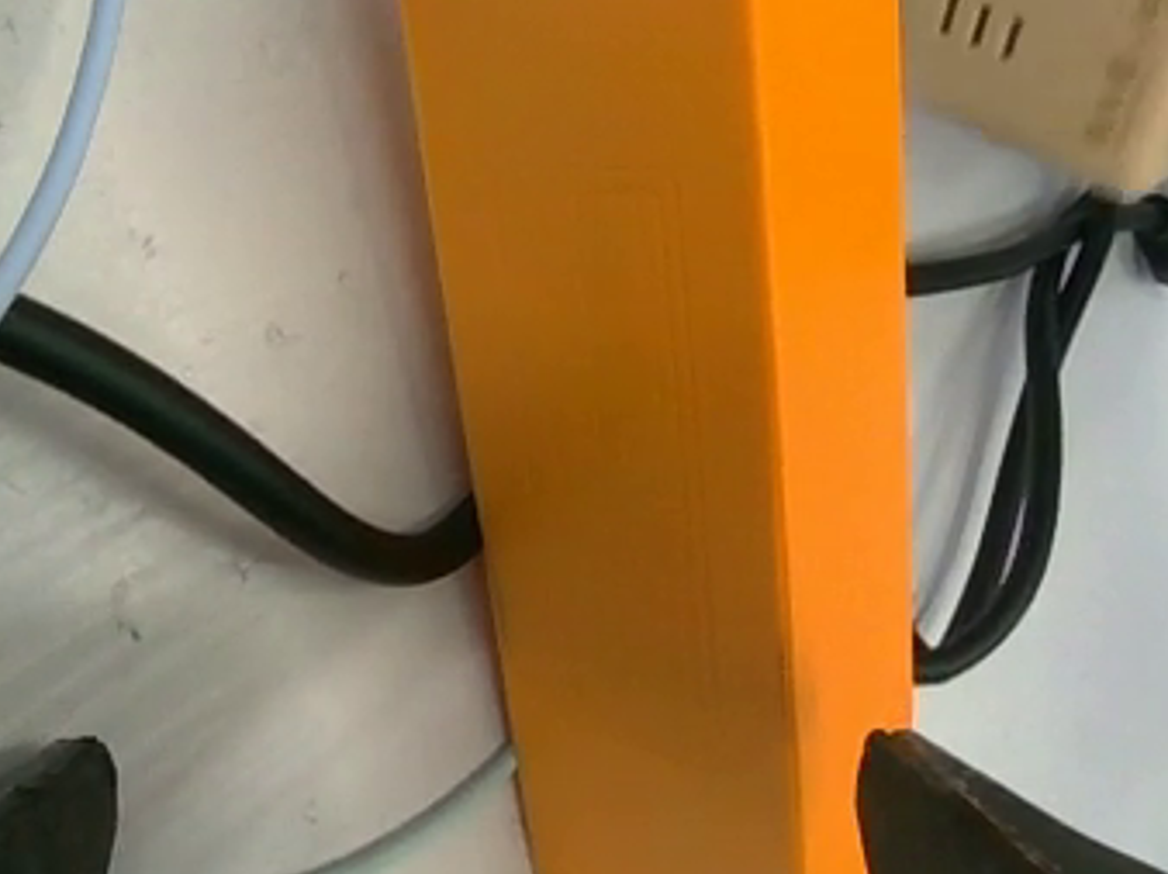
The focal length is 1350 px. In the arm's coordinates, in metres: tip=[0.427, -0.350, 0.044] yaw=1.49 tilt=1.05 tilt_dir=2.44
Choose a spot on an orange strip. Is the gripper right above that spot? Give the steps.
Orange strip: at (644, 316)
Where the gripper would land: (291, 709)
Error right in the picture ≈ 0.017 m
Error up in the picture ≈ 0.050 m
Picture right, in the arm's axes = (cos(yaw), sin(yaw)) = (cos(1.49), sin(1.49)) = (0.081, 0.997)
Picture up, in the arm's axes = (-sin(yaw), cos(yaw)) = (-0.997, 0.081)
Move = error right · picture right + error up · picture up = 0.017 · (0.081, 0.997) + 0.050 · (-0.997, 0.081) = (-0.048, 0.021) m
Target = tip + move = (0.427, -0.350) + (-0.048, 0.021) = (0.379, -0.329) m
Length of the move = √((-0.048)² + 0.021²) = 0.052 m
Lined up (within 0.02 m)? 0.052 ≥ 0.02, so no
